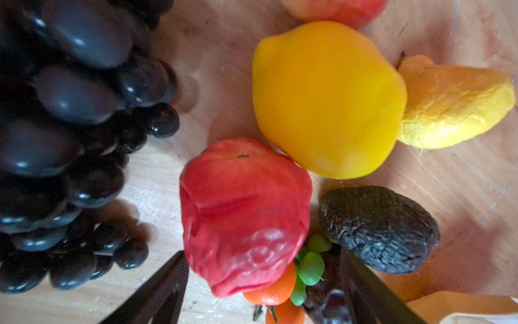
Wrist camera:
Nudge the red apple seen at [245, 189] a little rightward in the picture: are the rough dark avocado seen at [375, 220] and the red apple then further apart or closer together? closer together
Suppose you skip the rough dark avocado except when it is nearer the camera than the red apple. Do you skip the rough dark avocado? yes
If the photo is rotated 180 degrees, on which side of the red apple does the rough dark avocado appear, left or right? left
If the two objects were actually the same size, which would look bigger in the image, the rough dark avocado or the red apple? the red apple
